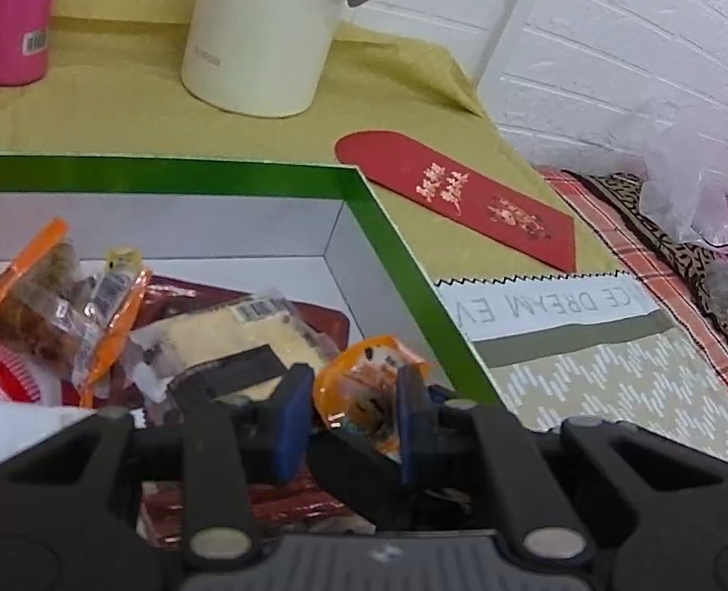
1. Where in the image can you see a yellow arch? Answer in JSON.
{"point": null}
2. At which pixel can you see the green-rimmed cardboard box, and how far away, in centimetres? Answer in JSON.
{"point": [105, 171], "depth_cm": 26.1}
